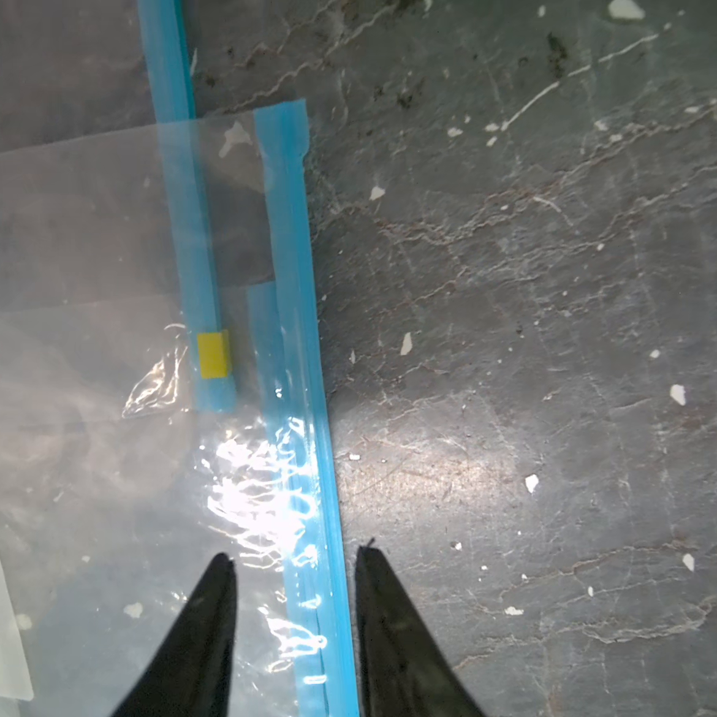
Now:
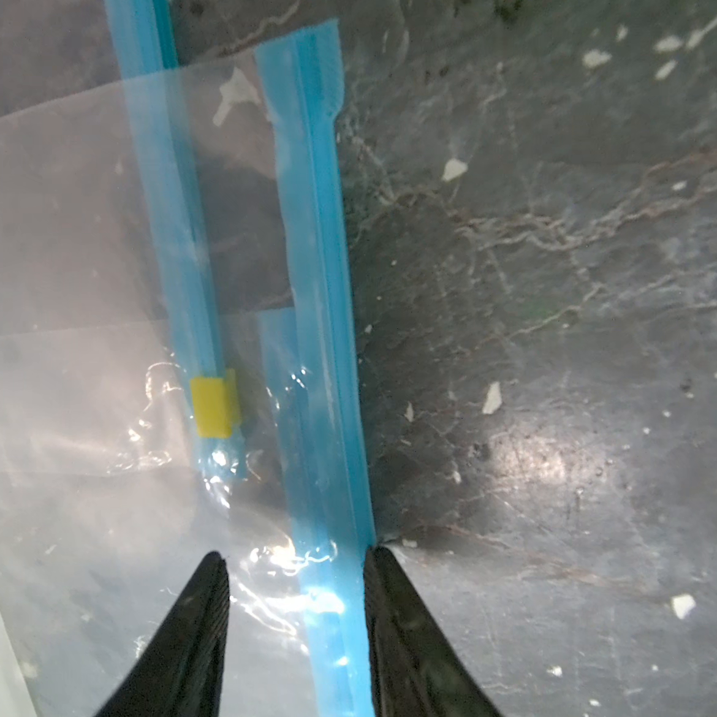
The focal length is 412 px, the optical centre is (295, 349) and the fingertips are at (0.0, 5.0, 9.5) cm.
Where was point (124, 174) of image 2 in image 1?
[150, 187]
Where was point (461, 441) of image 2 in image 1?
[387, 376]
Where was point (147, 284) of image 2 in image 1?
[162, 268]
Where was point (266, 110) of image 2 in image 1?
[258, 149]
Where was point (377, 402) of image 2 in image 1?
[330, 350]
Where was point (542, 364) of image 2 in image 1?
[435, 319]
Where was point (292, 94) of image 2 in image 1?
[276, 140]
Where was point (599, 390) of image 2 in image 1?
[470, 335]
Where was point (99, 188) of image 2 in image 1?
[130, 196]
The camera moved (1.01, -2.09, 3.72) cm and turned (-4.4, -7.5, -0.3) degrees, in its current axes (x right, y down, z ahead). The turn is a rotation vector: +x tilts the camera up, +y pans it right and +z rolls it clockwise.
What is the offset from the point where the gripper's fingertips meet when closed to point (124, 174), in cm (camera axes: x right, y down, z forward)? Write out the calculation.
Match in image 1: (150, 187)
Lens distortion: small
Without the rotation = (150, 187) rotated by (4.4, 7.5, 0.3) degrees = (205, 155)
Parallax in x = 205 - 124 = 81 px
Pixels from centre = 205 - 295 = -90 px
Depth = (focal length × move right - pixels from centre × move ahead) / parallax = (412 × 1.01 - (-90) × 3.72) / 81 = (416.12 - (-334.8)) / 81 = 750.92 / 81 = 9.3 cm
Right of the camera ≈ -3.9 cm
Down from the camera ≈ -3.7 cm
Offset = (right, down, depth) - fingertips = (-3.9, -3.7, 9.3) - (0.0, 5.0, 9.5) = (-3.9, -8.7, -0.2) cm
Would the fingertips close on that exact spot? no
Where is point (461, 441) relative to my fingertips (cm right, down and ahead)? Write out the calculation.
Match in image 1: (387, 376)
Lens distortion: small
Without the rotation = (387, 376) rotated by (4.4, 7.5, 0.3) degrees = (445, 345)
Parallax in y = 345 - 441 = -96 px
Pixels from centre = 345 - 349 = -4 px
Depth = (focal length × move down - pixels from centre × move ahead) / parallax = (412 × (-2.09) - (-4) × 3.72) / (-96) = (-861.08 - (-14.88)) / (-96) = -846.2 / (-96) = 8.8 cm
Right of the camera ≈ 3.6 cm
Down from the camera ≈ 1.8 cm
Offset = (right, down, depth) - fingertips = (3.6, 1.8, 8.8) - (0.0, 5.0, 9.5) = (3.6, -3.2, -0.7) cm
Would the fingertips close on that exact spot? no
